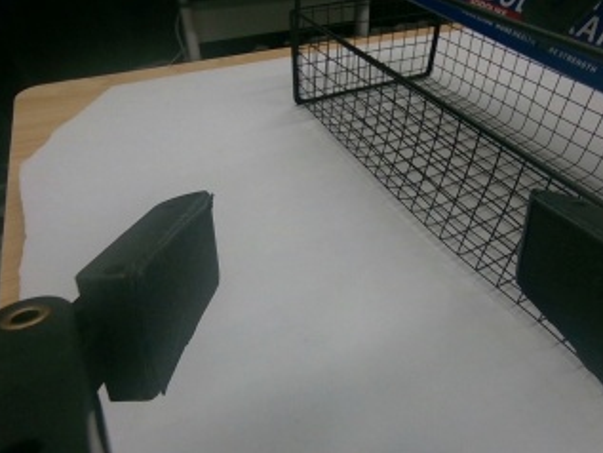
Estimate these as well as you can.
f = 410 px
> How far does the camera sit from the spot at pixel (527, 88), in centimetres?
38.0 cm
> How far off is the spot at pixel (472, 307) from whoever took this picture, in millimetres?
198 mm
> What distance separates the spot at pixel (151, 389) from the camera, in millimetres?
76 mm
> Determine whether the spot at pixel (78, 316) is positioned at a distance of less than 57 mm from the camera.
nope
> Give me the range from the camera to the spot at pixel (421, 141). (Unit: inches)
12.4 in
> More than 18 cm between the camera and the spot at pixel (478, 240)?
yep
